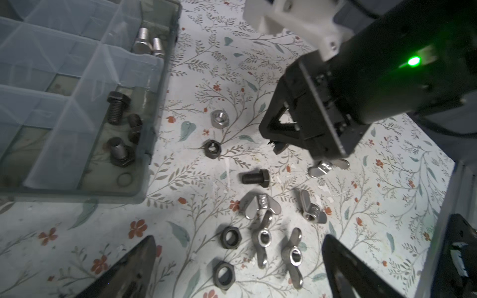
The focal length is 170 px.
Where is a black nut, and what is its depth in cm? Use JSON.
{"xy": [229, 245], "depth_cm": 17.6}
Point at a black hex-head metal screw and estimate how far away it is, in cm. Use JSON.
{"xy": [118, 99], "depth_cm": 19.7}
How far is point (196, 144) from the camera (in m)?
0.228
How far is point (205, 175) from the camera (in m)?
0.213
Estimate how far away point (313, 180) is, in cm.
26.4
